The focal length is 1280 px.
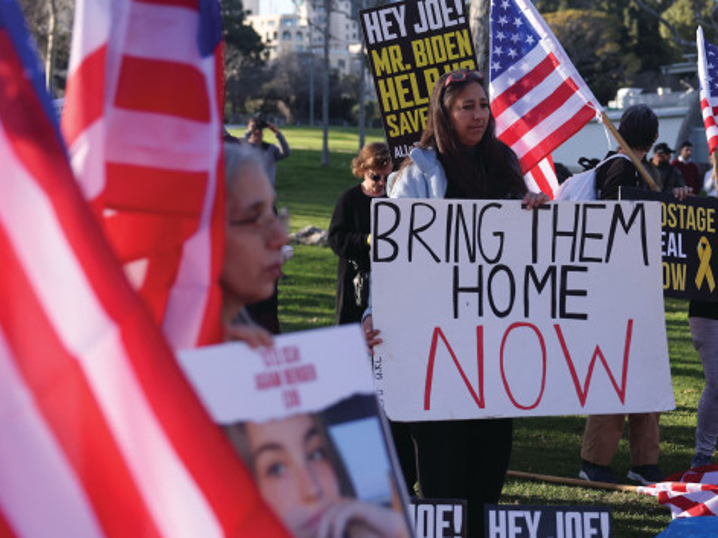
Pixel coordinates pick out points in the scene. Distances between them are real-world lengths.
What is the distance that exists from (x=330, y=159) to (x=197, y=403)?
47.9 m

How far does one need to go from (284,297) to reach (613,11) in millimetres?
56917

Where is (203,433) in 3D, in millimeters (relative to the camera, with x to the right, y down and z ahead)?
(-259, 274, 2139)

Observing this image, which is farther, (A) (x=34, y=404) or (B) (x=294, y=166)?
(B) (x=294, y=166)

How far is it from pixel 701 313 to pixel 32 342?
6416mm

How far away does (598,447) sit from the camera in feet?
25.7

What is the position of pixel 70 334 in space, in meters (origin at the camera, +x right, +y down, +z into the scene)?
(-0.48, 0.11, 2.13)

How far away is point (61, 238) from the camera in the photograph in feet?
7.07

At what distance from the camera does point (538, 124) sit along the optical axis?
7.78 meters

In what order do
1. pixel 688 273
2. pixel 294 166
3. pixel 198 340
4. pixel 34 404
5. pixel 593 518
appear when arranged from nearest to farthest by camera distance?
1. pixel 34 404
2. pixel 198 340
3. pixel 593 518
4. pixel 688 273
5. pixel 294 166

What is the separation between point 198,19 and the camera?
9.34 ft

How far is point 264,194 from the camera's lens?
2.67 m

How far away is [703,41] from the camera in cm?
929

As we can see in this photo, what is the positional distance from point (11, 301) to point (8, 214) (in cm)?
15

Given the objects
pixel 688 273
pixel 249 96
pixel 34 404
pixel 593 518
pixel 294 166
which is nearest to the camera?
pixel 34 404

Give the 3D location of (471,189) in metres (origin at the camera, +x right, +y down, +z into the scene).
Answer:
(0.50, -0.35, 5.63)

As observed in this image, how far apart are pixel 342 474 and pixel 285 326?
1135 centimetres

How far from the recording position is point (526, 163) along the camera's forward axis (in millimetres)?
7837

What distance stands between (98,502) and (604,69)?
58.8 metres

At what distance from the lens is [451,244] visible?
5560mm

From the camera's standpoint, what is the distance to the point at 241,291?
259 cm

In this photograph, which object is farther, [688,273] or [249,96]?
[249,96]

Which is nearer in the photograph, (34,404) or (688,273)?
(34,404)
